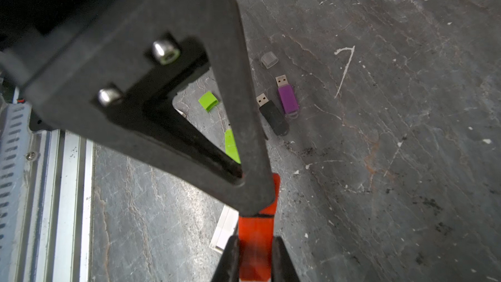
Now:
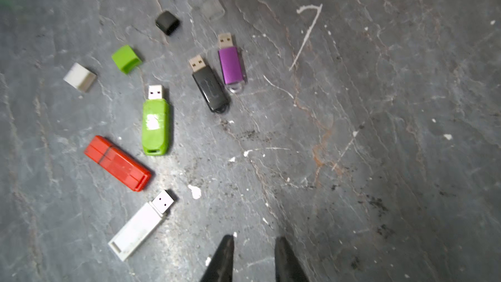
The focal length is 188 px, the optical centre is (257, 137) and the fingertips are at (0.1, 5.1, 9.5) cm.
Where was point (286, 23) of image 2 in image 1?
[327, 63]
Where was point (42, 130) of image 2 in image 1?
[149, 159]
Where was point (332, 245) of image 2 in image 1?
[395, 243]
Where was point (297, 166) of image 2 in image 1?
[353, 174]
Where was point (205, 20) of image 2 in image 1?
[263, 68]
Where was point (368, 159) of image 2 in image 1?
[415, 165]
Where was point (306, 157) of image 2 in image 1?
[359, 166]
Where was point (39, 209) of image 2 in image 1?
[149, 219]
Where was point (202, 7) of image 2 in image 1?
[261, 59]
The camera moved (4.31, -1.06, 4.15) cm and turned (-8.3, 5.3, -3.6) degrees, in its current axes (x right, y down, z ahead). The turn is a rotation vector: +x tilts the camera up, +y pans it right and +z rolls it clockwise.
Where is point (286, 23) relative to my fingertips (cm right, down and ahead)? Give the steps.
Match in image 1: (327, 63)
Lens distortion: small
With the camera's turn undone = (327, 63) rotated by (8.3, -5.3, 3.6) degrees = (317, 37)
Shift in x = 317 - 286 = 31 px
Pixels from centre = 317 - 257 = 60 px
Depth = (focal length * move right - pixels from centre * move ahead) / shift = (188 * 4.31 - 60 * 4.15) / 31 = (810.28 - 249) / 31 = 561.28 / 31 = 18.1 cm
Right of the camera ≈ 2.8 cm
Down from the camera ≈ -10.3 cm
Offset = (right, down, depth) - fingertips = (2.8, -10.3, 18.1) - (0.1, 5.1, 9.5) = (2.7, -15.4, 8.6) cm
Would closing now pinch that exact spot? no
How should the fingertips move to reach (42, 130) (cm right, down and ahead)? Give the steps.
Match in image 1: (149, 159)
Lens distortion: small
With the camera's turn undone = (149, 159) rotated by (8.3, -5.3, 3.6) degrees = (125, 124)
Shift in x = 125 - 42 = 83 px
Pixels from centre = 125 - 257 = -132 px
Depth = (focal length * move right - pixels from centre * move ahead) / shift = (188 * 4.31 - (-132) * 4.15) / 83 = (810.28 - (-547.8)) / 83 = 1358.08 / 83 = 16.4 cm
Right of the camera = (x - centre x) * depth / focal length = (42 - 257) * 16.4 / 188 = -18.8 cm
Down from the camera = (y - centre y) * depth / focal length = (130 - 137) * 16.4 / 188 = -0.6 cm
Offset = (right, down, depth) - fingertips = (-18.8, -0.6, 16.4) - (0.1, 5.1, 9.5) = (-18.9, -5.7, 6.9) cm
Would closing now pinch that exact spot? no
